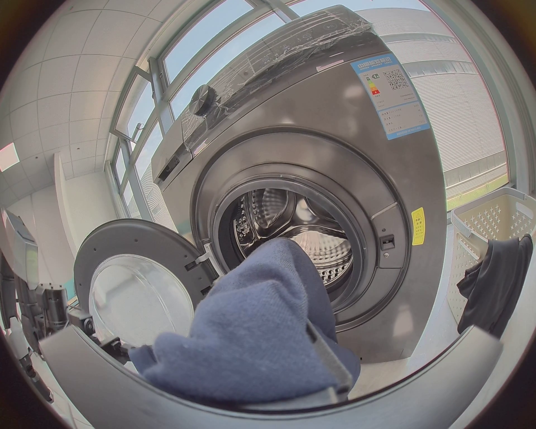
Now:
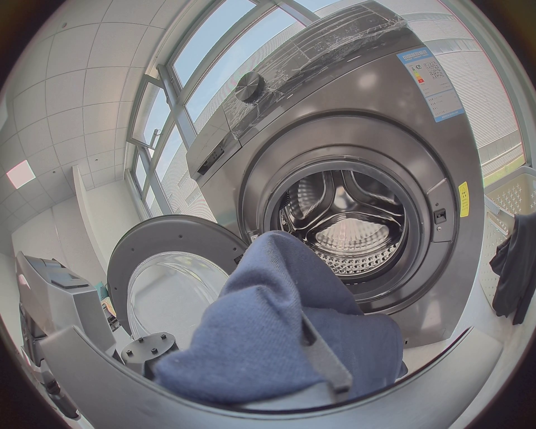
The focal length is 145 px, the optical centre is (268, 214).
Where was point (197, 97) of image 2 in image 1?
[182, 95]
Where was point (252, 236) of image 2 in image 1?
[205, 244]
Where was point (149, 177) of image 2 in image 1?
[128, 171]
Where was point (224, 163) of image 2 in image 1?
[180, 172]
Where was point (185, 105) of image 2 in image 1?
[170, 102]
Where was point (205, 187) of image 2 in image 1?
[165, 193]
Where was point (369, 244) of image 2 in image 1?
[327, 258]
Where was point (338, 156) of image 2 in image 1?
[276, 174]
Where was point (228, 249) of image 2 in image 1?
[180, 256]
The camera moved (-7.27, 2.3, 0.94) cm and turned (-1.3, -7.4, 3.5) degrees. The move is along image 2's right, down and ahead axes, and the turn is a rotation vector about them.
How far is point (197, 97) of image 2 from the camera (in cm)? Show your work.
In image 1: (182, 95)
Lens distortion: too large to triangulate
Depth ≈ 122.2 cm
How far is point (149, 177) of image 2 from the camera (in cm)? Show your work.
In image 1: (128, 171)
Lens distortion: too large to triangulate
Depth ≈ 220.1 cm
